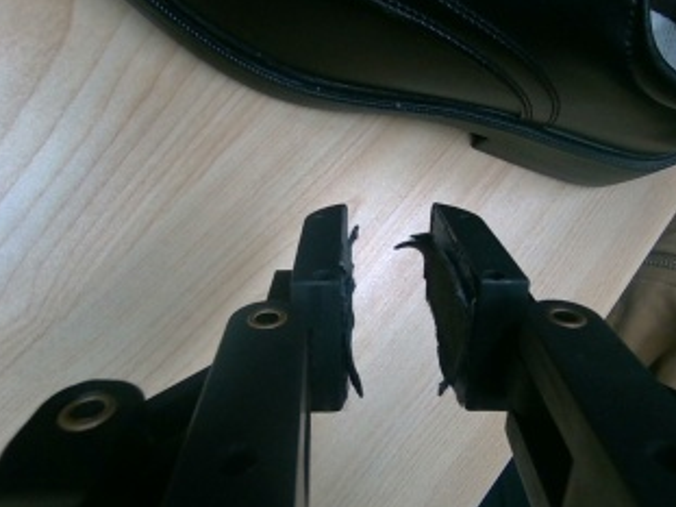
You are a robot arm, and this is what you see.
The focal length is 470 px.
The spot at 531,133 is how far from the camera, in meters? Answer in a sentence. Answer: The z-distance from the camera to the spot at 531,133 is 0.174 meters.
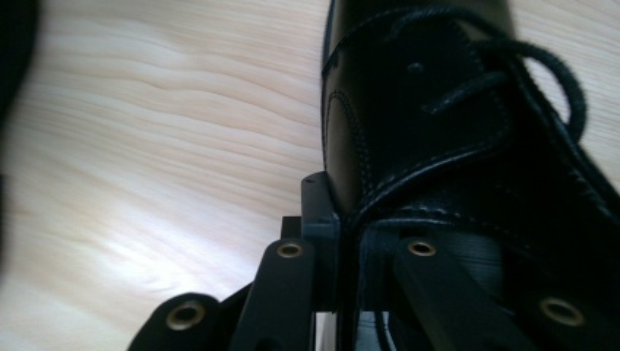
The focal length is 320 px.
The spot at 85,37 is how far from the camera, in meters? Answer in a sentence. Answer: The z-distance from the camera to the spot at 85,37 is 0.224 meters.
